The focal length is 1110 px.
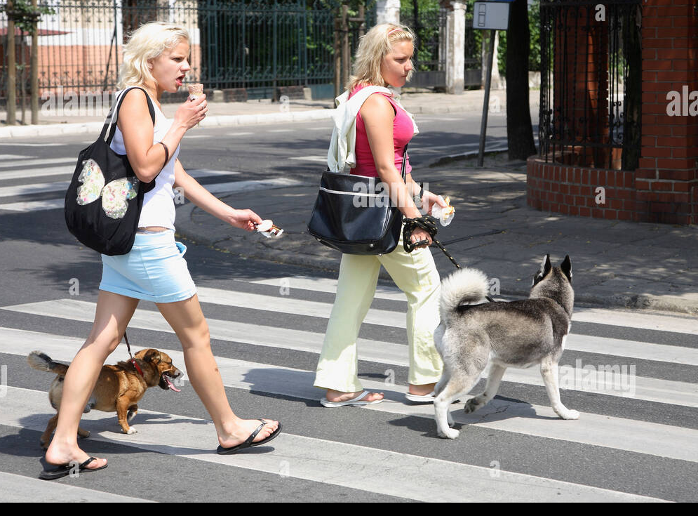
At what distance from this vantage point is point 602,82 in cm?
1349

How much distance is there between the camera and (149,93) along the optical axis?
477 cm

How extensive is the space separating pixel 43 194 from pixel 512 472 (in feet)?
33.7

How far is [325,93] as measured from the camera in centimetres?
3243

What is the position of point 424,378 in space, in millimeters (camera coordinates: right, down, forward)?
(404, 643, 5953)

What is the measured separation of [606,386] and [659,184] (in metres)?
5.40

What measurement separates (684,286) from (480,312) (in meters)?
3.94

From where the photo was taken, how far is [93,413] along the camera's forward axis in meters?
5.87

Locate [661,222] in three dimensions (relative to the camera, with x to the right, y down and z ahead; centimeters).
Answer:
(321, -36, 1134)

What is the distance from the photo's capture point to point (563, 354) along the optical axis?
23.2ft

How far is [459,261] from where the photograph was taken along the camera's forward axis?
9.84 m

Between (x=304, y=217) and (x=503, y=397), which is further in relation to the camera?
(x=304, y=217)

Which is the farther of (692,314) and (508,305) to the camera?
(692,314)

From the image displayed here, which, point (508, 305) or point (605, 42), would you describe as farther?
point (605, 42)

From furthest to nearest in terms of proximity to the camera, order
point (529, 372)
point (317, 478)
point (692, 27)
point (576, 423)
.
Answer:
1. point (692, 27)
2. point (529, 372)
3. point (576, 423)
4. point (317, 478)

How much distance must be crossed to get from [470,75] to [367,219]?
105 ft

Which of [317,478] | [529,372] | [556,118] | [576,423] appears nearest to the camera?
[317,478]

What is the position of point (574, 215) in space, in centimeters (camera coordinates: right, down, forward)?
(243, -46, 1195)

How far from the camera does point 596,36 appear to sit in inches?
517

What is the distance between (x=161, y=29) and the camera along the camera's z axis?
479 cm

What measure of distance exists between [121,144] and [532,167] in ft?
27.8

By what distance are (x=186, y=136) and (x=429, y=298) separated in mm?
16381

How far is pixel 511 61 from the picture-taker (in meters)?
17.2
